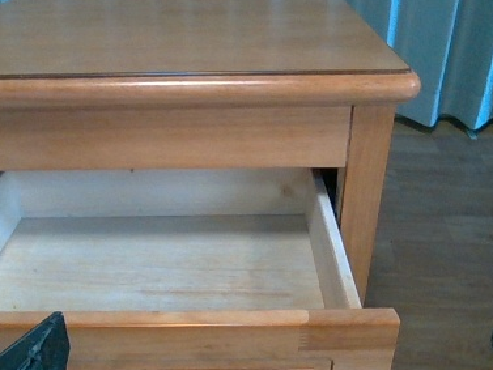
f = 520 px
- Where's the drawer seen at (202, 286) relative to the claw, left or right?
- Left
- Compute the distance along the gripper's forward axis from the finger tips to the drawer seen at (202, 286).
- About 32 centimeters
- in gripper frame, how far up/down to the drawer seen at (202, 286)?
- Down 25 centimeters
